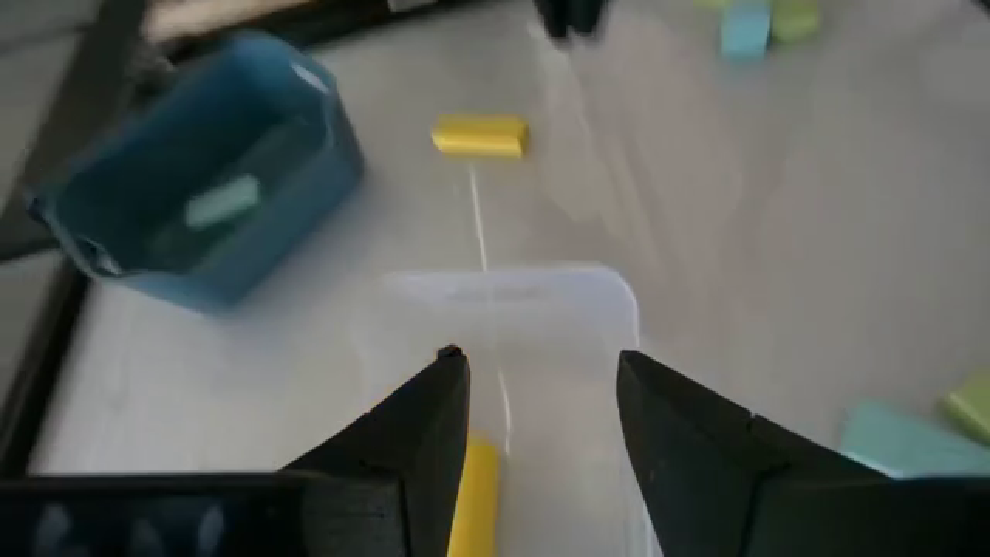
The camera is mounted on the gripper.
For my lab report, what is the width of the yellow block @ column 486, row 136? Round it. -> Around 3 centimeters
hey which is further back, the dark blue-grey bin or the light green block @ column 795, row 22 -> The dark blue-grey bin
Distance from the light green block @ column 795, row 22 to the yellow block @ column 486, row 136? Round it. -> Around 25 centimeters
